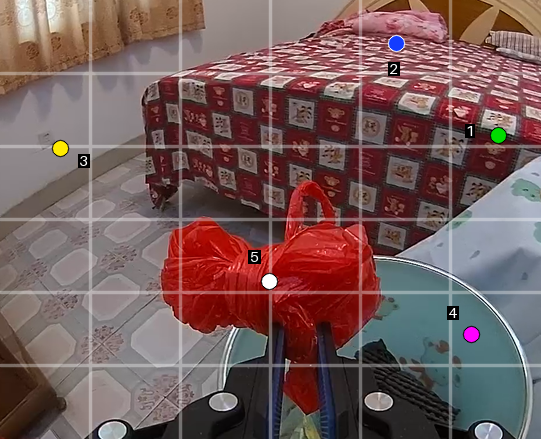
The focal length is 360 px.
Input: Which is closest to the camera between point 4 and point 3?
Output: point 4
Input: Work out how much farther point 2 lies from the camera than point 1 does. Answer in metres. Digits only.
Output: 1.09
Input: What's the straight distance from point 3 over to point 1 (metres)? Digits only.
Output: 1.99
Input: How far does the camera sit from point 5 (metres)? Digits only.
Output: 0.11
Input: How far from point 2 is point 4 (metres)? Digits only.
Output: 1.87
